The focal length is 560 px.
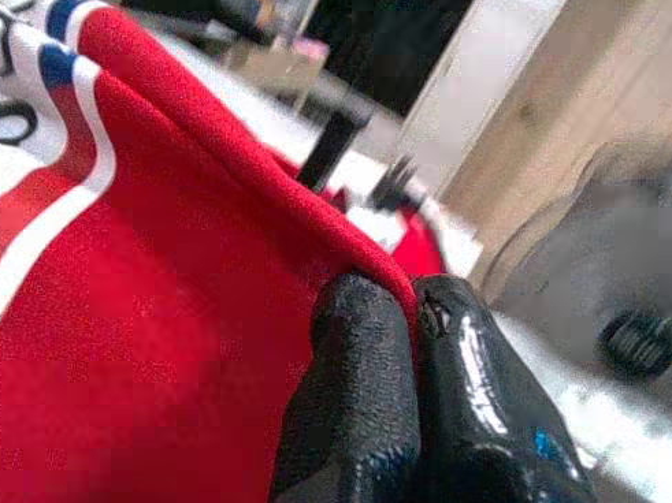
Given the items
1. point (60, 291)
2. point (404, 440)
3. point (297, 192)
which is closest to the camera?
point (404, 440)

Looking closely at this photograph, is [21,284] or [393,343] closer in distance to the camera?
[393,343]

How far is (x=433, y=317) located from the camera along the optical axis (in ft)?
0.25

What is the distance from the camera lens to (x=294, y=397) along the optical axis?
0.07 m

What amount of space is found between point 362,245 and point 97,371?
0.202 feet

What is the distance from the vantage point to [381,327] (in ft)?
0.23

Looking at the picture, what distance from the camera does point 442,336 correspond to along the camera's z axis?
73 mm

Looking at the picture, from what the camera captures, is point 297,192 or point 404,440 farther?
point 297,192

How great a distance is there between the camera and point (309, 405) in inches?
2.55

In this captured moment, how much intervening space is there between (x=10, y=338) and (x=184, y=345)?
0.121ft

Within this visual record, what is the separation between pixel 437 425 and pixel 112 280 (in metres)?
0.08

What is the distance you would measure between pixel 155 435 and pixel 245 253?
0.04 m

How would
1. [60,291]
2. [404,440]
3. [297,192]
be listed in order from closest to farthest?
[404,440] < [297,192] < [60,291]

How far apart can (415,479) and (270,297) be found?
0.164 ft

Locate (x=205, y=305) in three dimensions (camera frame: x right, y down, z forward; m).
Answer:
(-0.026, 0.011, 0.111)

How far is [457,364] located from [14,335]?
0.09 metres

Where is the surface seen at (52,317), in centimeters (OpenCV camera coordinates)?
(-5.8, 1.4, 11.7)

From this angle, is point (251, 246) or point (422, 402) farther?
point (251, 246)

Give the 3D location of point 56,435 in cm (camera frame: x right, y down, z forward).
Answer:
(-5.2, 3.4, 10.5)

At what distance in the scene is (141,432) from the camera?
104 millimetres

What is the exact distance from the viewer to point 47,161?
129 millimetres

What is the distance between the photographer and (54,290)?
4.68 inches

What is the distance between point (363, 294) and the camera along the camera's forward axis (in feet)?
0.26
